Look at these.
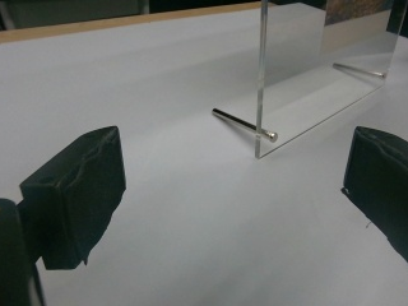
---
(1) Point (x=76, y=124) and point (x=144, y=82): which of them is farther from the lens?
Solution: Point (x=144, y=82).
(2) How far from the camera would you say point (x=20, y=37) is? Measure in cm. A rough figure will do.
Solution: It's about 39 centimeters away.
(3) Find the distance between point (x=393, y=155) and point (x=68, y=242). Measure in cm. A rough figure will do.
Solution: Close to 9 centimeters.
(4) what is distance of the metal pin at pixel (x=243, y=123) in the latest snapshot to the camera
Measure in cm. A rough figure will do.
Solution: Roughly 24 centimeters from the viewpoint.
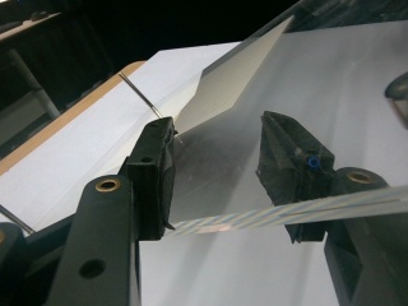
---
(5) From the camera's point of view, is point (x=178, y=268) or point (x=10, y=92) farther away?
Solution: Point (x=10, y=92).
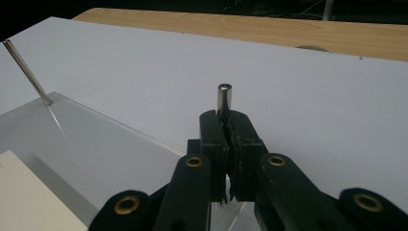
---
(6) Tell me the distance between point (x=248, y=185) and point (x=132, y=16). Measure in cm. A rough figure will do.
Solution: 45 centimeters or so.
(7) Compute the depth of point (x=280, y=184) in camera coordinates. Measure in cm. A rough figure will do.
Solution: I'd say 6 centimeters.
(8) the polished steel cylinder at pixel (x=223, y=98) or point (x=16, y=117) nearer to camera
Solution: Looks like the polished steel cylinder at pixel (x=223, y=98).
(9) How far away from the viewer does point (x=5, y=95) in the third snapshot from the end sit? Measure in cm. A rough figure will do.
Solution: It's roughly 25 centimeters from the lens.
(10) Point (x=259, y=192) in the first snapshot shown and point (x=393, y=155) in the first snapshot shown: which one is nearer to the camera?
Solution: Point (x=393, y=155) in the first snapshot shown is the nearer one.
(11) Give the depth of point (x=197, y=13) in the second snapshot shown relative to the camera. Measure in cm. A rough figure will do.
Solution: Its depth is about 107 centimeters.
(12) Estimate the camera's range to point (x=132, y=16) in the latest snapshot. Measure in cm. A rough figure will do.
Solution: Maybe 43 centimeters.
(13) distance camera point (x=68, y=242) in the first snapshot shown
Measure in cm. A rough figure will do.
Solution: 7 centimeters.
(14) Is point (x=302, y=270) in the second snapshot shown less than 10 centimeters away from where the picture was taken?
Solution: No
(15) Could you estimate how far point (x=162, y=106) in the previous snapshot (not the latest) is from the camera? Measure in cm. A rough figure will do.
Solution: The depth is 41 centimeters.
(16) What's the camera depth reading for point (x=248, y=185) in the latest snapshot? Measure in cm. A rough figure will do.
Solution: Around 8 centimeters.
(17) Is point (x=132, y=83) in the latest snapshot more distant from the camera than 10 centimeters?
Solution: Yes
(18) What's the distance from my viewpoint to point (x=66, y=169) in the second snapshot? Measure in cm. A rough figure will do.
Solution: Its depth is about 35 centimeters.
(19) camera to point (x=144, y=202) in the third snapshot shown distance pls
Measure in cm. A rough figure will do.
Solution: Point (x=144, y=202) in the third snapshot shown sits about 6 centimeters away.
